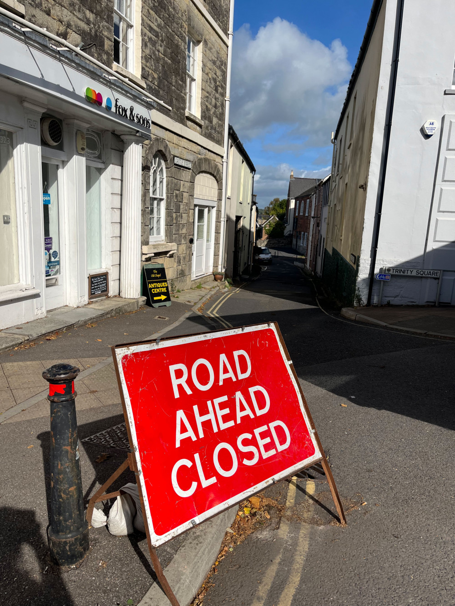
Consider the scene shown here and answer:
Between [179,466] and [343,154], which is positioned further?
[343,154]

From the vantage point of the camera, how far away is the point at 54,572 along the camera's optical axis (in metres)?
2.58

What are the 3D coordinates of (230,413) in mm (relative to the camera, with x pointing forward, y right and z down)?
(3018, 21, 777)

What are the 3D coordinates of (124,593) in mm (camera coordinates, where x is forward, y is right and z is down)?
(2482, -590, 1676)

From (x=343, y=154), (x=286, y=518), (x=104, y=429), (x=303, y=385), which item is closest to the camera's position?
(x=286, y=518)

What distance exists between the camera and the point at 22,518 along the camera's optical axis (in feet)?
9.80

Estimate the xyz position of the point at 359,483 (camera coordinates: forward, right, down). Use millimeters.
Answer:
(3756, 1147, 1573)

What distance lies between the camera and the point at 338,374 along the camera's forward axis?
21.2 feet

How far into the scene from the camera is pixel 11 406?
15.2 ft

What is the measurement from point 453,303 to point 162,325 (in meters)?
8.05

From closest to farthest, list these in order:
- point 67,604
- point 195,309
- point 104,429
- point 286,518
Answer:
1. point 67,604
2. point 286,518
3. point 104,429
4. point 195,309

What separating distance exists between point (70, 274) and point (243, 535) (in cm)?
674

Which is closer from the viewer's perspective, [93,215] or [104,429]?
[104,429]

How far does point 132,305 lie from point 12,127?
4.33 m

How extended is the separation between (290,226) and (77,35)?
71.1 meters

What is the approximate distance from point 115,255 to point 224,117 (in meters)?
8.81

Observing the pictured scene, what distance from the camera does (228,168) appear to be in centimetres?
2177

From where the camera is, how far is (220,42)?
15.1 meters

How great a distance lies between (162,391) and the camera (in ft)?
8.85

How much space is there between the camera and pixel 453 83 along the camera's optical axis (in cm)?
1091

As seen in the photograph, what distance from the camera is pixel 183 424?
2754mm

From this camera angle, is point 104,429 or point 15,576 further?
point 104,429

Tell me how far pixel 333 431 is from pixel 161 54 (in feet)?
33.2
